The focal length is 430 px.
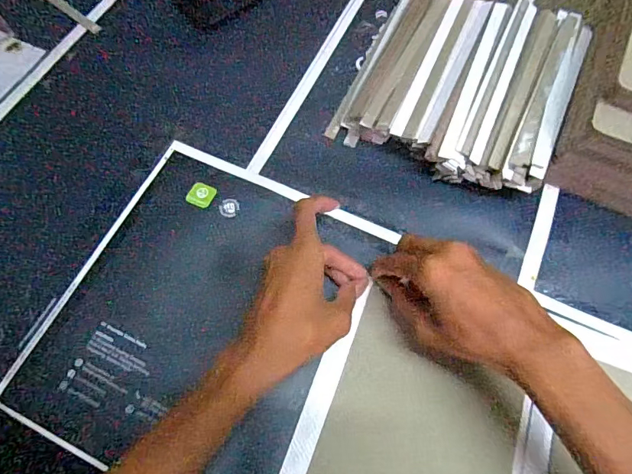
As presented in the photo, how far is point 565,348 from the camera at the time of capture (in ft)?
0.957

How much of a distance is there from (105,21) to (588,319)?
2.026 ft

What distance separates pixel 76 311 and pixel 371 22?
0.459 m

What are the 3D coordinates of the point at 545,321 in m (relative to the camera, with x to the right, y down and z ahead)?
(0.156, 0.057, 0.303)

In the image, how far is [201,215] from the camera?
421 millimetres

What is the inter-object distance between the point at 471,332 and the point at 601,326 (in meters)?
0.169

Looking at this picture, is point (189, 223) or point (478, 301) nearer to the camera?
point (478, 301)

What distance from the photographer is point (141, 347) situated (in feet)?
1.230

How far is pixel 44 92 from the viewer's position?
0.470 metres

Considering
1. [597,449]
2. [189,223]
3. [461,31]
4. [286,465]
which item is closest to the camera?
[597,449]

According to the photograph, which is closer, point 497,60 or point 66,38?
point 497,60

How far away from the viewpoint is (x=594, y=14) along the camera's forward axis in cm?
54.5

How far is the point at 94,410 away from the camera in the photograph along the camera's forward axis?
0.354 meters

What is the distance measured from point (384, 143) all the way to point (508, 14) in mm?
200

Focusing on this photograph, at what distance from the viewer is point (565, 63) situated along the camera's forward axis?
0.444m

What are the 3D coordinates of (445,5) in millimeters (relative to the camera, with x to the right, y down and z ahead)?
(147, -266, 486)

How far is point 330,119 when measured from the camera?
46.7 centimetres

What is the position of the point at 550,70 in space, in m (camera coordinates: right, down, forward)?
(0.239, -0.171, 0.439)

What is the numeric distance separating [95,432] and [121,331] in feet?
0.259

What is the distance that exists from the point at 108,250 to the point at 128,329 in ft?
0.260

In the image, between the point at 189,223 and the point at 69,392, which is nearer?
the point at 69,392

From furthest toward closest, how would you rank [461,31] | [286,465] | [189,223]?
[461,31], [189,223], [286,465]

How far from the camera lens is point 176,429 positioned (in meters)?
0.357
